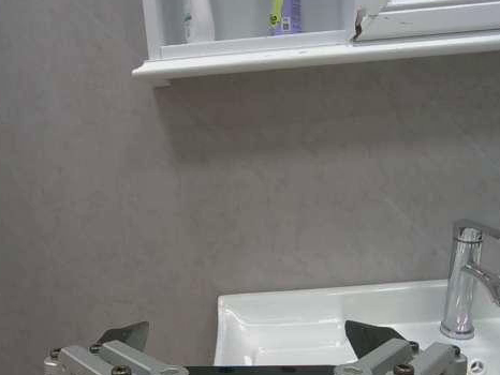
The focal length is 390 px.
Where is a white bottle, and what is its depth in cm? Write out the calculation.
Pixel: (199, 24)
Endpoints: (183, 6), (210, 5)
Size in pixels = sqrt((210 - 183)^2 + (6 - 5)^2) = 27 px
Physical size: about 3.7 cm
Depth = focal length * physical size / size in pixels = 390 * 3.7 / 27 = 53.4 cm
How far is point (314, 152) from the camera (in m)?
0.628
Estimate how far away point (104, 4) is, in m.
0.579
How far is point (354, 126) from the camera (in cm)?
61.6
